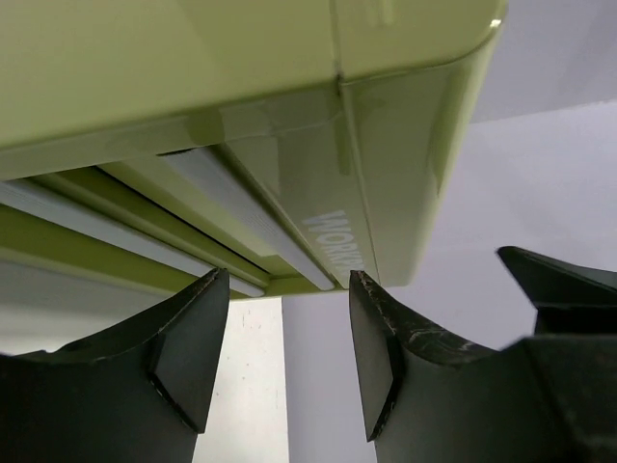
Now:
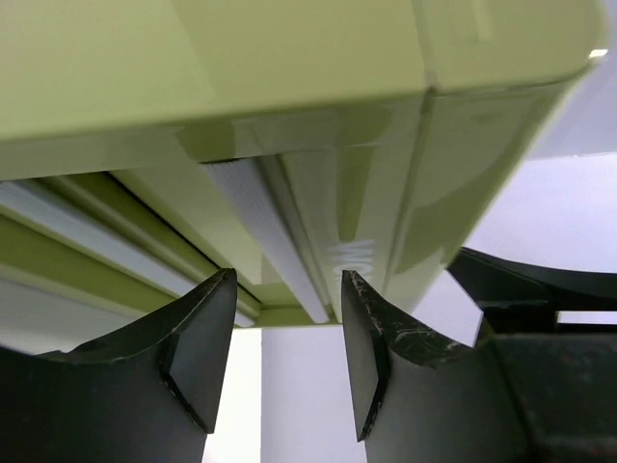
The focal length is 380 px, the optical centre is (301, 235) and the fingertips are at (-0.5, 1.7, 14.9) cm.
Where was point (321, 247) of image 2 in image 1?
[296, 220]
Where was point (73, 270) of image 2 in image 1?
[85, 253]
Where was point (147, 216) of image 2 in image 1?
[136, 200]
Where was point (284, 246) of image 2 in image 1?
[265, 221]
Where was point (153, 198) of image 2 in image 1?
[140, 184]
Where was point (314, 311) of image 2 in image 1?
[317, 279]
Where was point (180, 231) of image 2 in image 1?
[172, 210]
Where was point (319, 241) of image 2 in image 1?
[292, 215]
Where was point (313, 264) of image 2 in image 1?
[298, 236]
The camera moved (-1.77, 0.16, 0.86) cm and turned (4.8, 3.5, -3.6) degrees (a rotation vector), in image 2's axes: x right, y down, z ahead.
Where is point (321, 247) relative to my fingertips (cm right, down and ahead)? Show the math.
Same point in image 1: (296, 220)
Lens distortion: small
Corrected for the turn = (296, 220) rotated by (-4.8, -3.5, 3.6) degrees = (273, 251)
Disparity in x = 273 − 321 = -48 px
Pixels from centre = 273 − 301 = -28 px
Depth = (focal length × move right − pixels from centre × move ahead) ÷ disparity = (380 × (-1.77) − (-28) × 0.86) ÷ (-48) = (-672.6 − (-24.08)) ÷ (-48) = -648.52 ÷ (-48) = 13.5 cm
Right of the camera = (x − centre x) × depth ÷ focal length = (321 − 301) × 13.5 ÷ 380 = 0.7 cm
Down from the camera = (y − centre y) × depth ÷ focal length = (247 − 235) × 13.5 ÷ 380 = 0.4 cm
Offset = (right, down, depth) − fingertips = (0.7, 0.4, 13.5) − (-0.5, 1.7, 14.9) = (1.2, -1.3, -1.4) cm
Between the fingers? no
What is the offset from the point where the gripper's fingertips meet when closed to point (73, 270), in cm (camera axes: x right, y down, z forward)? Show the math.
Same point in image 1: (85, 253)
Lens distortion: small
Corrected for the turn = (85, 253) rotated by (-4.8, -3.5, 3.6) degrees = (50, 271)
Disparity in x = 50 − 73 = -23 px
Pixels from centre = 50 − 301 = -251 px
Depth = (focal length × move right − pixels from centre × move ahead) ÷ disparity = (380 × (-1.77) − (-251) × 0.86) ÷ (-23) = (-672.6 − (-215.86)) ÷ (-23) = -456.74 ÷ (-23) = 19.9 cm
Right of the camera ≈ -12.1 cm
Down from the camera ≈ 1.9 cm
Offset = (right, down, depth) − fingertips = (-12.1, 1.9, 19.9) − (-0.5, 1.7, 14.9) = (-11.6, 0.2, 5.0) cm
Between the fingers? no
